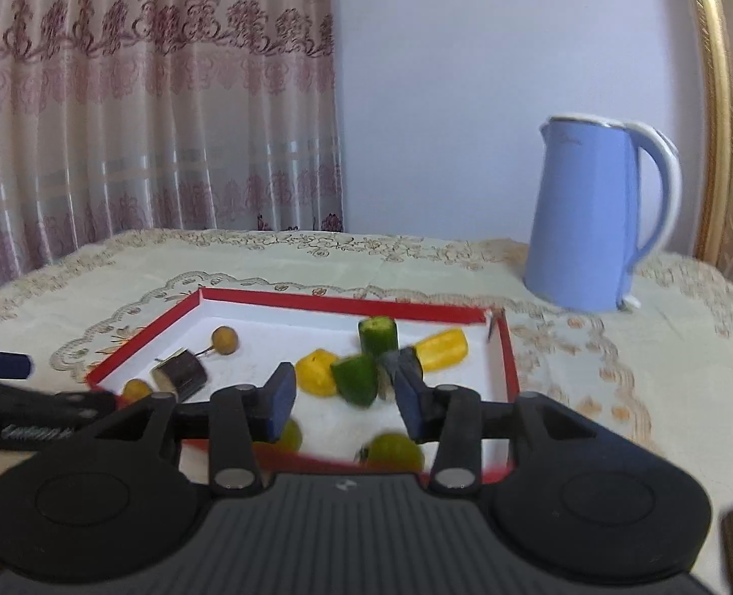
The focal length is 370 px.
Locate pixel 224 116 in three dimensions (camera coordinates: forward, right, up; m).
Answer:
(1.007, -0.435, 0.558)

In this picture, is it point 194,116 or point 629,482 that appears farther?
point 194,116

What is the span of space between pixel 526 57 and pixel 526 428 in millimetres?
1207

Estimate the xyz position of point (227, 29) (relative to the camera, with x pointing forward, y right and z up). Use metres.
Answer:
(0.890, -0.421, 0.829)

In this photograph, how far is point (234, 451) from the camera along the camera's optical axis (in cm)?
6.5

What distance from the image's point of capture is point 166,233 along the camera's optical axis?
0.744 m

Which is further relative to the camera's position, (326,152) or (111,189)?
(326,152)

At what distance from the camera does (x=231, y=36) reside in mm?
909

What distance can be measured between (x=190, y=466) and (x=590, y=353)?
357mm

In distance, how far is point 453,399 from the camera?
9.0 centimetres

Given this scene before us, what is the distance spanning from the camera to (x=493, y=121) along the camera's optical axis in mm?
1044

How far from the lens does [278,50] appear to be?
1.091 m

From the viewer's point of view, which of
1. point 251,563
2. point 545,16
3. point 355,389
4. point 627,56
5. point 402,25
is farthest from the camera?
point 402,25

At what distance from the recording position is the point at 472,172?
1146mm

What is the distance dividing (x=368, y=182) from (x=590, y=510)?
1.396m

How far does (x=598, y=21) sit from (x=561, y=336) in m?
1.035

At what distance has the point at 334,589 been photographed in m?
0.037

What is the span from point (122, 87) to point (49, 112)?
227 mm

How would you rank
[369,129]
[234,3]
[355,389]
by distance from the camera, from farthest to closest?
[369,129]
[234,3]
[355,389]

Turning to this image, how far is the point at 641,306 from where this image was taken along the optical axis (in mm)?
404

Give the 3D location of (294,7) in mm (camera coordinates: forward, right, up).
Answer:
(1038, -246, 1040)

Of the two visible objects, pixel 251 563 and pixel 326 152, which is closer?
pixel 251 563

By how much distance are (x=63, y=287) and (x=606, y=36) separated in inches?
57.22
